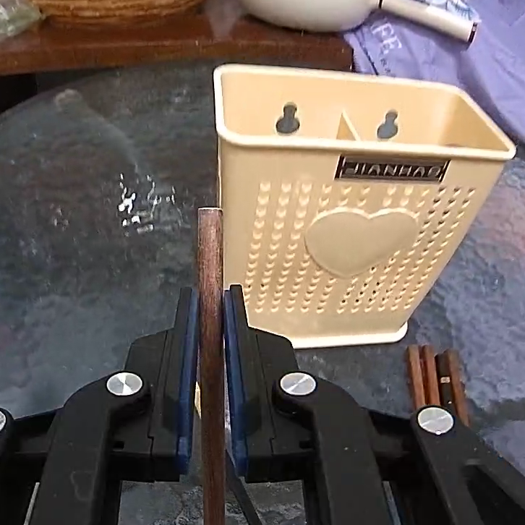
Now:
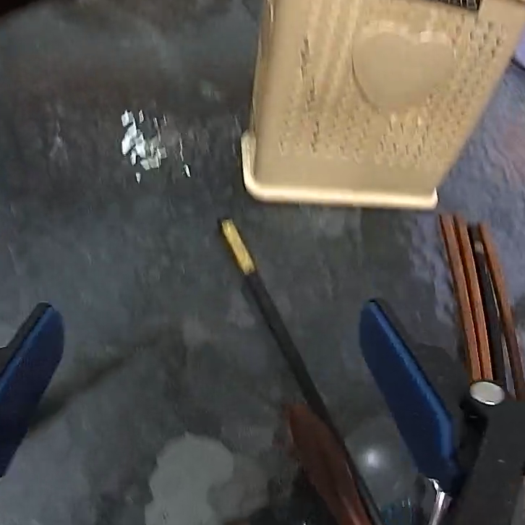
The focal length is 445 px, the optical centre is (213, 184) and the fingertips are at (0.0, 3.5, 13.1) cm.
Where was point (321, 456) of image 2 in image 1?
out of view
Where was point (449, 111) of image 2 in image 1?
[414, 266]
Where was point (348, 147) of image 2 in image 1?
[310, 305]
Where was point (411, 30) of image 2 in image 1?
[366, 207]
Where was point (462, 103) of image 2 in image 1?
[428, 258]
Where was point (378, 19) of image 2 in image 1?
[330, 202]
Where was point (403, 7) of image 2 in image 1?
[357, 188]
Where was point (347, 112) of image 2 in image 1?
[305, 280]
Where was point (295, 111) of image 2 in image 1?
[251, 283]
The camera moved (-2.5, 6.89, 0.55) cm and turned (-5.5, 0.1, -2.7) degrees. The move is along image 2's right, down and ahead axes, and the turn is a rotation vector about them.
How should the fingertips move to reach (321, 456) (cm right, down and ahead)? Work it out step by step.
Same point in image 1: out of view, so can't triangulate
Estimated depth ≈ 14.2 cm
Right of the camera ≈ 4.1 cm
Down from the camera ≈ 10.3 cm
From the fingertips = (right, down, depth) - fingertips = (4.1, 10.3, 14.2) - (0.0, 3.5, 13.1) = (4.1, 6.8, 1.1) cm
Between the fingers? no
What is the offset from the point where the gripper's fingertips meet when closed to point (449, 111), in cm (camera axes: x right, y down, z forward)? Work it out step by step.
Same point in image 1: (414, 266)
Lens distortion: too large to triangulate
Estimated depth ≈ 22.2 cm
Right of the camera ≈ 13.2 cm
Down from the camera ≈ -4.1 cm
From the fingertips = (right, down, depth) - fingertips = (13.2, -4.1, 22.2) - (0.0, 3.5, 13.1) = (13.2, -7.6, 9.1) cm
Between the fingers? no
